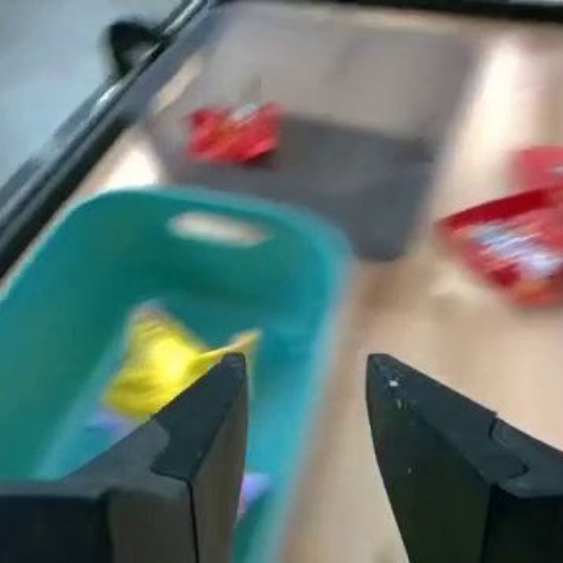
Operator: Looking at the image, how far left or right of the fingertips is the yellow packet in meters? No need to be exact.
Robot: left 0.06
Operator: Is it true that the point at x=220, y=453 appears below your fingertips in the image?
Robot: yes
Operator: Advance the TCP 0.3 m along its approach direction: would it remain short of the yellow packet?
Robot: no
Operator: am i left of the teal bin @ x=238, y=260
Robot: no
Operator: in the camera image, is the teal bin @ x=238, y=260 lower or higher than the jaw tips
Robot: higher
